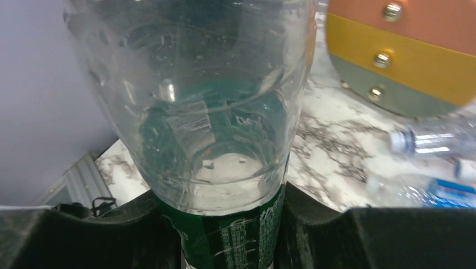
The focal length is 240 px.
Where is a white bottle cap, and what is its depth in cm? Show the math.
Position in the image: (465, 165)
Edges: (464, 159), (464, 180)
Apparent span = 180 − 159 = 21 px
Physical span ≈ 2.8 cm
Depth = focal length × physical span ÷ apparent span = 240 × 2.8 ÷ 21 = 32.0 cm
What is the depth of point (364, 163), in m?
0.414
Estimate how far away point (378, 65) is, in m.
0.347
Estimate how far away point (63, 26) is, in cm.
49.9
